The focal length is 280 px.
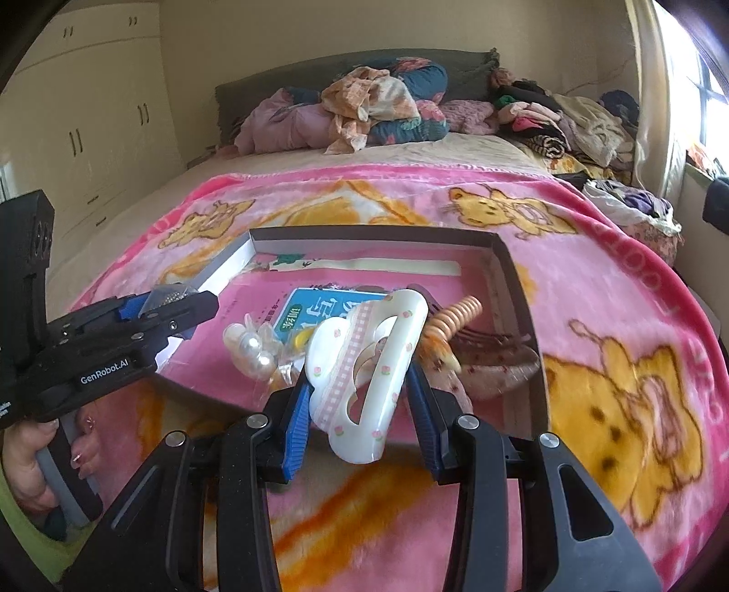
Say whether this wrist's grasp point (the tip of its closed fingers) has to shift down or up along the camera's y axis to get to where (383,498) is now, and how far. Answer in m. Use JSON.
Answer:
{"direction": "down", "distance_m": 0.077}

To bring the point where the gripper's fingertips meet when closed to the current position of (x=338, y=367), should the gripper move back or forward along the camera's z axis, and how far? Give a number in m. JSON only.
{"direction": "back", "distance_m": 0.020}

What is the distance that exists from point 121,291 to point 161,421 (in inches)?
12.08

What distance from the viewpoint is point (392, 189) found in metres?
0.502

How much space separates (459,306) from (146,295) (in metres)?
0.232

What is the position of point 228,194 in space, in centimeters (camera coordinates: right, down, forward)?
(-33.0, -25.8, 60.3)

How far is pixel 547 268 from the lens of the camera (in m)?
0.273

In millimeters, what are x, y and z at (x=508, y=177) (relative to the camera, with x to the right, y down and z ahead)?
(341, -284, 546)

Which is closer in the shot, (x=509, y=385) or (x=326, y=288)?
(x=509, y=385)

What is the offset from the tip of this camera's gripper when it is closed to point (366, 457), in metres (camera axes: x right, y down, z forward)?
(0.000, 0.021, -0.040)

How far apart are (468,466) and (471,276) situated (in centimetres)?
24.0

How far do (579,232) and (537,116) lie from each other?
123.5cm

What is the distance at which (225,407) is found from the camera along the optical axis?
14.3 centimetres

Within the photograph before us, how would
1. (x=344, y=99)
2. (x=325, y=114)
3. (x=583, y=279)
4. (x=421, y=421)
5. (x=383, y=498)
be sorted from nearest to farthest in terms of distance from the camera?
(x=421, y=421)
(x=383, y=498)
(x=583, y=279)
(x=344, y=99)
(x=325, y=114)

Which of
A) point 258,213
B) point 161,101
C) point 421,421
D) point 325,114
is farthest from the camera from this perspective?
point 161,101

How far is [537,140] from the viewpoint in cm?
105.5

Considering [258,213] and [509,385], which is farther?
[258,213]

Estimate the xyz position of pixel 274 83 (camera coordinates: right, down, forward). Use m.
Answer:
(-0.658, -1.616, 1.560)

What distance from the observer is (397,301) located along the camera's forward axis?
122 mm

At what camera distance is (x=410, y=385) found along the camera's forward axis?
0.103 metres

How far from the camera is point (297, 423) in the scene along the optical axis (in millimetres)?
82

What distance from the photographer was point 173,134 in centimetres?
200.3

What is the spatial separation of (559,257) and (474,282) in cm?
14.4

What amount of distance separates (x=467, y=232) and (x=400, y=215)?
0.528 feet

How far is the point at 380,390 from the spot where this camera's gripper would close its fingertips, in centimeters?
3.1

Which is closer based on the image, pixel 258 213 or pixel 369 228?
pixel 369 228

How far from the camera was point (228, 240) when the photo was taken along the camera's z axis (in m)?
0.410
